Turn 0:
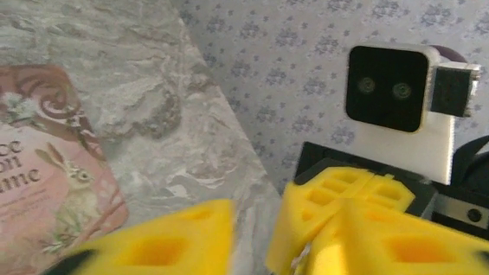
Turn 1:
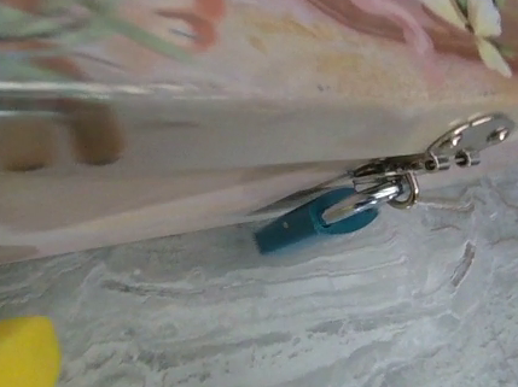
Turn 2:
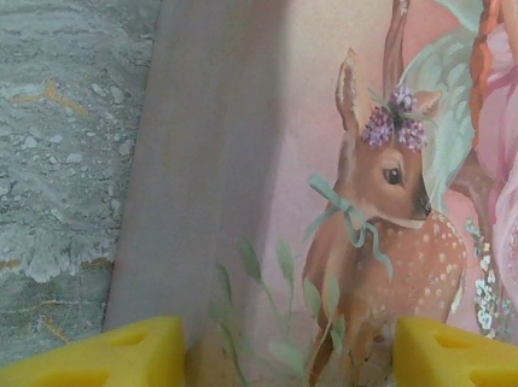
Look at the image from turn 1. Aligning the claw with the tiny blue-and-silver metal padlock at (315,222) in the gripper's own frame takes 7 mm right and 8 mm up.
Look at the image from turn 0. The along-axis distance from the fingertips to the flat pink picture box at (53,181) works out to 157 mm.
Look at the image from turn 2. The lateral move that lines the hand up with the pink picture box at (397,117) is 22 mm right.
